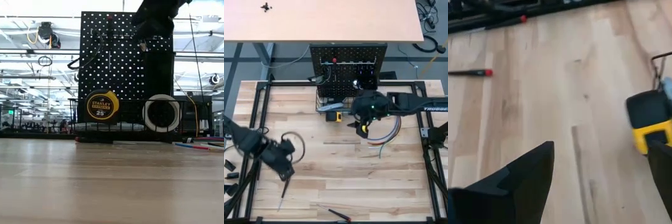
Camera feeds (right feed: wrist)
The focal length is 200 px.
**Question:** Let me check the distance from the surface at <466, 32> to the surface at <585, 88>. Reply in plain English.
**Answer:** The surface at <466, 32> and the surface at <585, 88> are 37 centimeters apart.

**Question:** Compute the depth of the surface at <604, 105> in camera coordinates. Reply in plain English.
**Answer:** The distance from the camera to the surface at <604, 105> is 38 centimeters.

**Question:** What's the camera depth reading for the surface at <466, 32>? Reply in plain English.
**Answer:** The image puts the surface at <466, 32> at a depth of 56 centimeters.

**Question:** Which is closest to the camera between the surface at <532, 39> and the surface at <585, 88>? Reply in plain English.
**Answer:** Between the surface at <585, 88> and the surface at <532, 39>, the nearer to the camera turns out to be the surface at <585, 88>.

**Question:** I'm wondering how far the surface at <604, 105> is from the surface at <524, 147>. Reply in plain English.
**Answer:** The straight-line distance between the surface at <524, 147> and the surface at <604, 105> is 17 centimeters.

